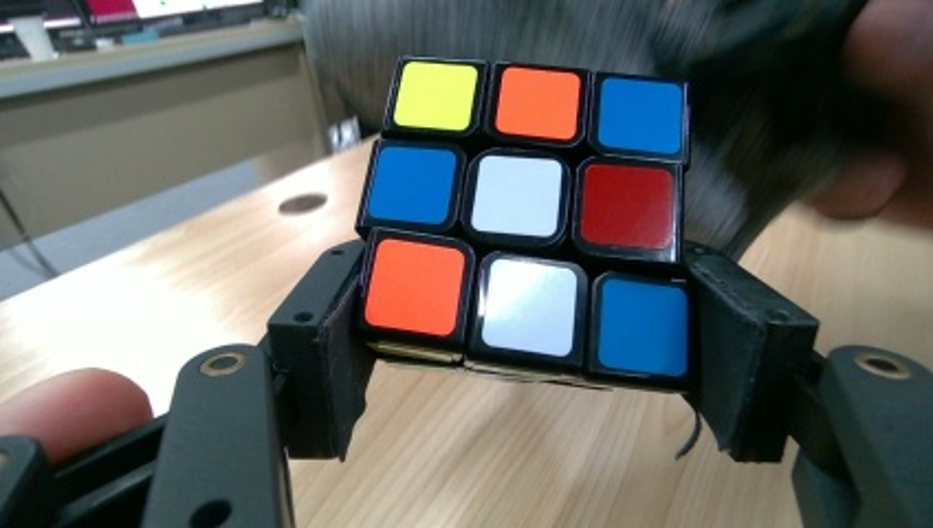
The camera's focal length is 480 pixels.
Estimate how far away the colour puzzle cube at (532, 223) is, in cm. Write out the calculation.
Real size ≈ 6.2 cm
Endpoints: (360, 212), (680, 233)
Size in pixels = √((680 − 360)² + (233 − 212)²) = 321 px
Depth = focal length × real size ÷ size in pixels = 480 × 6.2 ÷ 321 = 9.3 cm
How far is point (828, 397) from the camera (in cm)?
6.4
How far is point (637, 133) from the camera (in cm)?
9.5
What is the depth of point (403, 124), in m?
0.098
